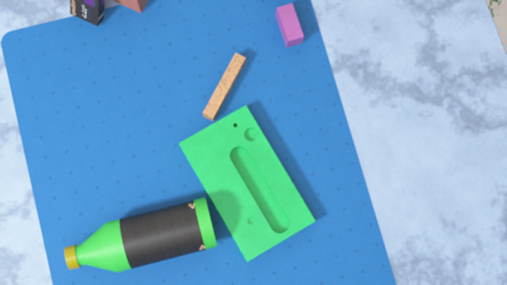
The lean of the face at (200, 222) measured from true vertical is 88°.
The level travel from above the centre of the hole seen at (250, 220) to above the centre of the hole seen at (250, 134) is 4.5 inches.
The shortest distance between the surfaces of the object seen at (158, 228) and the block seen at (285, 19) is 9.5 inches.
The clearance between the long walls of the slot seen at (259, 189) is 1.0 inches.
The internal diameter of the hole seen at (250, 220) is 0.4 inches.
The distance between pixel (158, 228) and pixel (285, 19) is 13.1 inches.
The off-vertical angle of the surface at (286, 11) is 90°.
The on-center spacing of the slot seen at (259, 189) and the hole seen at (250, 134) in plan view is 2.9 inches.
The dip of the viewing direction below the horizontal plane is 79°.
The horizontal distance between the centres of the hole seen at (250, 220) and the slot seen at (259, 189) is 1.7 inches.
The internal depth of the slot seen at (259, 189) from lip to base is 0.5 inches.
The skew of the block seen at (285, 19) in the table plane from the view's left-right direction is 72°.
